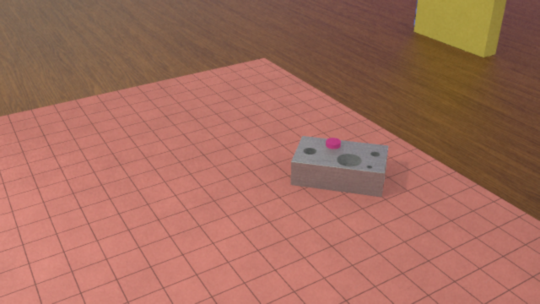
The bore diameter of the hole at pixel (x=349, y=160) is 40 mm.
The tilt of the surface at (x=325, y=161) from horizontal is 2 degrees.
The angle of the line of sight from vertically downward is 60 degrees.
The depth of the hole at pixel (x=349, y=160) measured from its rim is 18 mm.
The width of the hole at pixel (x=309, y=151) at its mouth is 22 mm.
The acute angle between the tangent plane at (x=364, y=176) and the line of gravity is 0 degrees.
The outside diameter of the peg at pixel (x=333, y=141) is 25 mm.
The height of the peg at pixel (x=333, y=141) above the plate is 8 mm.
